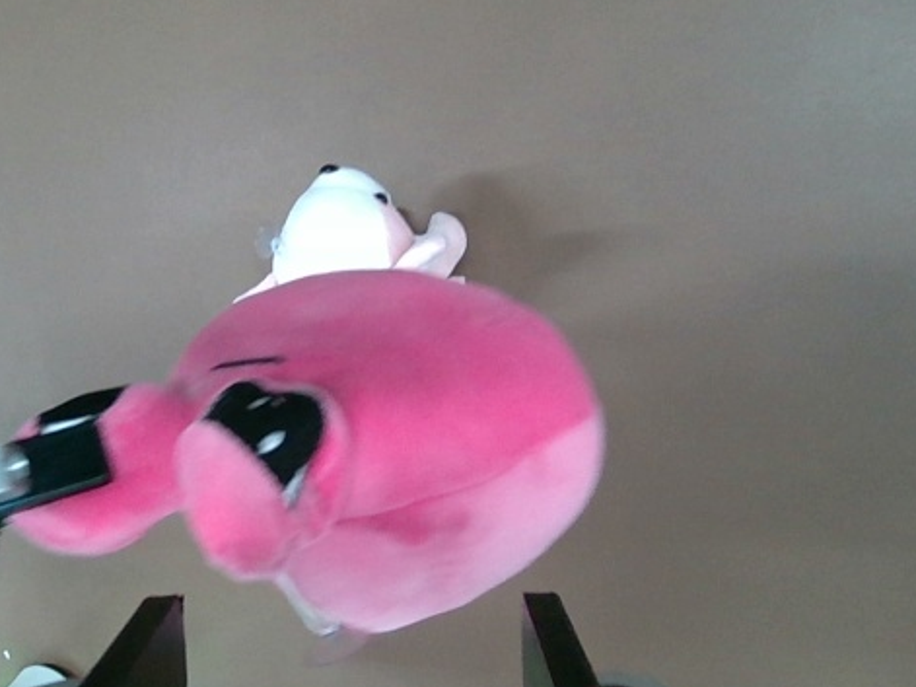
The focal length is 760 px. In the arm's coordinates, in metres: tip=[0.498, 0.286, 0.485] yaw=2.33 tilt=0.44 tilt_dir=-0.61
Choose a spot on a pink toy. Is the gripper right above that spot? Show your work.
Pink toy: at (372, 440)
Going straight down, the gripper lands at: (476, 485)
Offset right in the image ~ -0.029 m
Offset up in the image ~ 0.016 m
Image right, in the arm's axes = (cos(yaw), sin(yaw)) = (cos(2.33), sin(2.33)) = (-0.688, 0.725)
Image up, in the arm's axes = (-sin(yaw), cos(yaw)) = (-0.725, -0.688)
Move = offset right * image right + offset up * image up = -0.029 * (-0.688, 0.725) + 0.016 * (-0.725, -0.688) = (0.008, -0.032) m
Goal = tip + move = (0.498, 0.286) + (0.008, -0.032) = (0.506, 0.254) m
Distance to move = sqrt(0.008**2 + (-0.032)**2) = 0.033 m
Lined up (within 0.02 m)? 0.033 >= 0.02, so no
